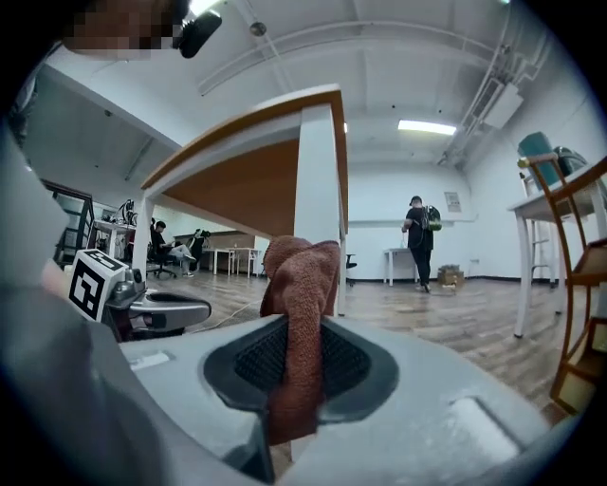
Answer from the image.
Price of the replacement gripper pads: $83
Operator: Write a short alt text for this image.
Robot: Wide-angle view of a gripper holding a brown cloth beside a table in a bright, open room.
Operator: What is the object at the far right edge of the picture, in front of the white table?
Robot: It is a wooden chair.
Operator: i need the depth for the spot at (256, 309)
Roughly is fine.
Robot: 1.2 m
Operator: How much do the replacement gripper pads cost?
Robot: $83
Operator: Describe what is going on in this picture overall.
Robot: A gripper holds a brown cloth near a table with a wooden top and white legs, in a large white-walled room with a wood-look floor. In the background, one person stands wearing a backpack and another sits on a chair. More tables and a wooden chair are around the room.
